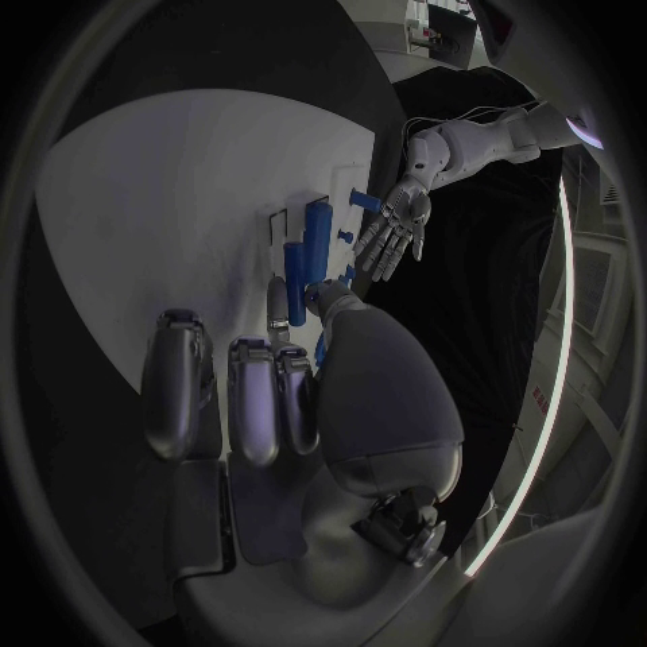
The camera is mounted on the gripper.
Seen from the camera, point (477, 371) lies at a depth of 29.5 inches.
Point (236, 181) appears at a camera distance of 3.8 inches.
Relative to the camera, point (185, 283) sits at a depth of 3.6 inches.
